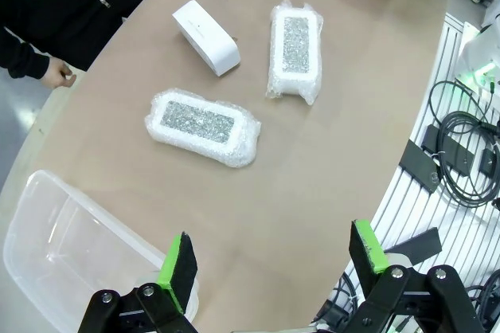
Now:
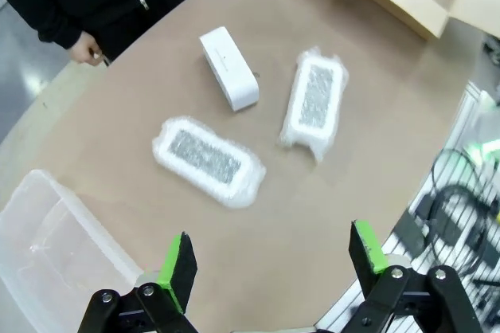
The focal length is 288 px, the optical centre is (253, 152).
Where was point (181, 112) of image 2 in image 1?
[167, 86]
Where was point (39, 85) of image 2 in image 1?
[32, 114]
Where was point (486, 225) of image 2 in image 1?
[497, 149]
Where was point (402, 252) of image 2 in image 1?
[418, 191]
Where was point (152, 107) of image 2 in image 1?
[140, 91]
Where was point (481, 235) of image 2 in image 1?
[493, 160]
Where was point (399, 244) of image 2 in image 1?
[413, 181]
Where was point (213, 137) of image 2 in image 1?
[202, 101]
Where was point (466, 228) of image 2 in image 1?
[477, 155]
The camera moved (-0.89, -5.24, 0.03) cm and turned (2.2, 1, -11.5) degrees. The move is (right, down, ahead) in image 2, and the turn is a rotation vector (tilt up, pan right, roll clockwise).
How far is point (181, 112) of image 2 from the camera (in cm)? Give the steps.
In image 1: (167, 86)
Lens distortion: small
With the camera's turn undone = (167, 86) rotated by (-2.2, -1, 11.5) degrees = (176, 81)
Shift in y = 81 - 112 = -31 px
Pixels from centre = 81 - 152 = -71 px
Depth = (focal length * move down - pixels from centre * move ahead) / shift = (288 * (-5.24) - (-71) * 0.03) / (-31) = (-1509.12 - (-2.13)) / (-31) = -1506.99 / (-31) = 48.6 cm
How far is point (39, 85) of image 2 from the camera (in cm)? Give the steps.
In image 1: (32, 114)
Lens distortion: too large to triangulate
Estimated depth ≈ 145.2 cm
